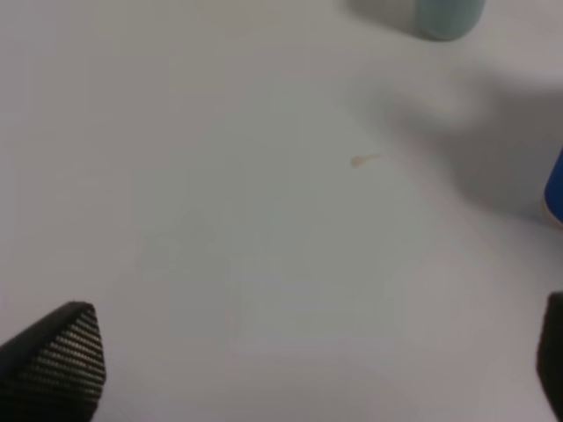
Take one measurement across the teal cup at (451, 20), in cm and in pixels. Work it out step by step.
Real size ≈ 5.7 cm
Endpoints: (416, 20), (478, 20)
Size in the image = 478 − 416 = 62 px
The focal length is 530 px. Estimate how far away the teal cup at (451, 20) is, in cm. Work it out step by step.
Depth = focal length × real size / size in the image = 530 × 5.7 / 62 = 48.7 cm
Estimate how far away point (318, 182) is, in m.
0.432
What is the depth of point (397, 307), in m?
0.367
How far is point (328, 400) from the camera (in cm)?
32.9
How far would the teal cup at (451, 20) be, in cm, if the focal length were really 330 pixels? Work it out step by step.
Depth = focal length × real size / size in the image = 330 × 5.7 / 62 = 30.3 cm
